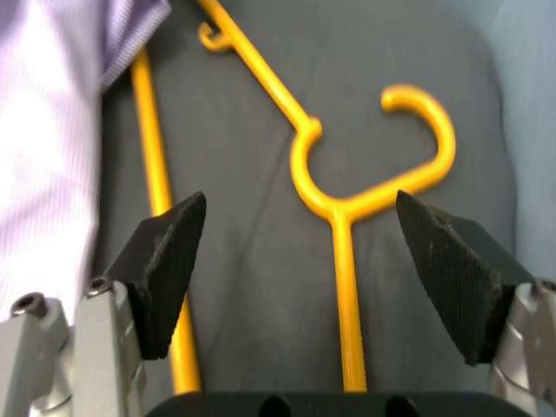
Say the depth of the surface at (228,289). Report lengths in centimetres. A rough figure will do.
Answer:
17cm
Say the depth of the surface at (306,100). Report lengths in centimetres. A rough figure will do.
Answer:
23cm
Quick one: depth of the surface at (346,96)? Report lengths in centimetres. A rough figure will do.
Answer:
23cm
